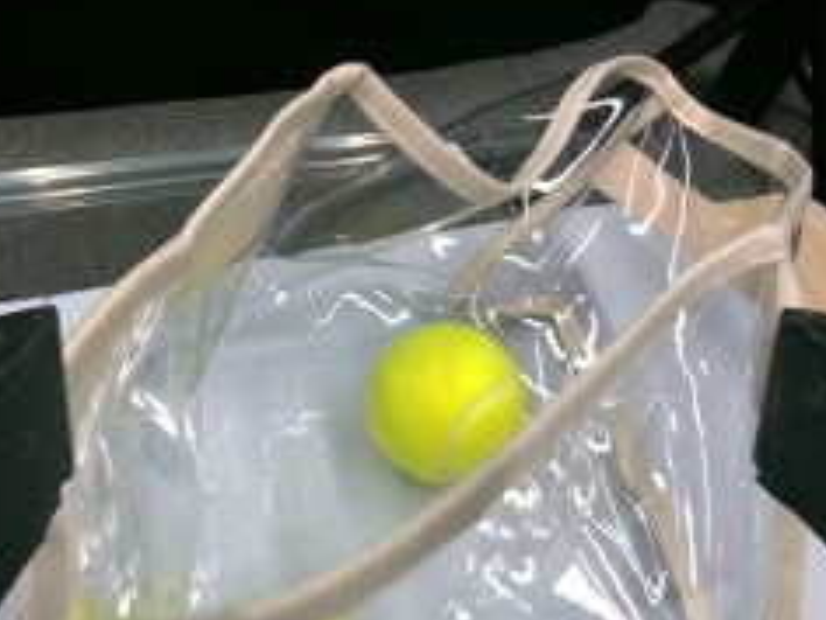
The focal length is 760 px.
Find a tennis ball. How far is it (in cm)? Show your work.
Pixel: (446, 397)
Endpoints: (385, 455), (496, 343)
Span in pixels = √((496 - 385)² + (455 - 343)²) = 158 px
Real span ≈ 6.7 cm
Depth = focal length × real span / span in pixels = 760 × 6.7 / 158 = 32.2 cm
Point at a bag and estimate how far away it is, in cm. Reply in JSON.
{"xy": [575, 579], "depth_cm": 31.9}
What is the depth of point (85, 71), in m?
1.192
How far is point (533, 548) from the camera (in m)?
0.326
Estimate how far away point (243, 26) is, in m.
1.206
